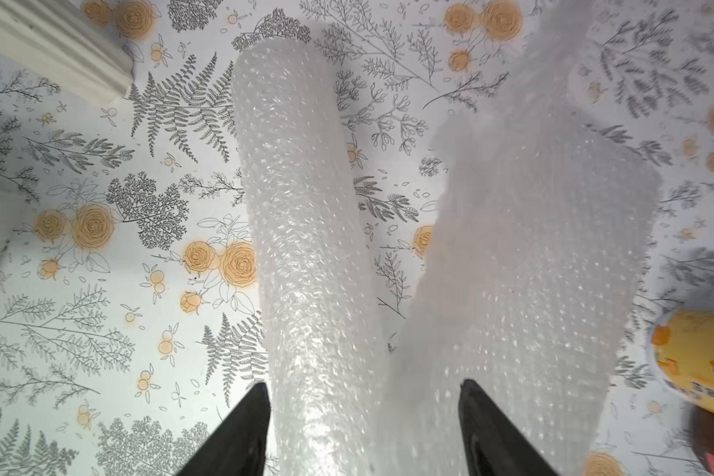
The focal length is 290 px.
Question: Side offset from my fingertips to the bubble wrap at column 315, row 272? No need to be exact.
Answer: It comes to 0.03 m left.

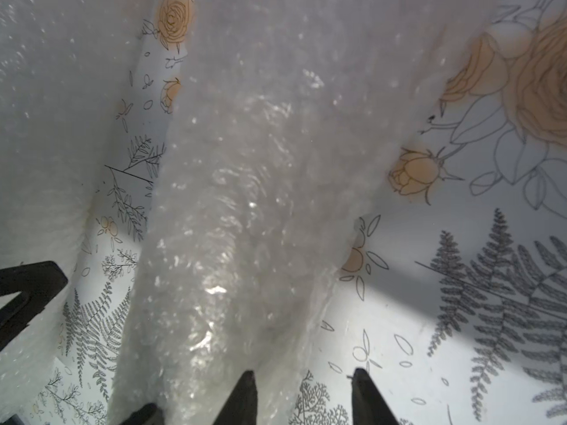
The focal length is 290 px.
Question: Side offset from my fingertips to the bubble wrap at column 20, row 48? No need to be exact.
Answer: It comes to 0.13 m left.

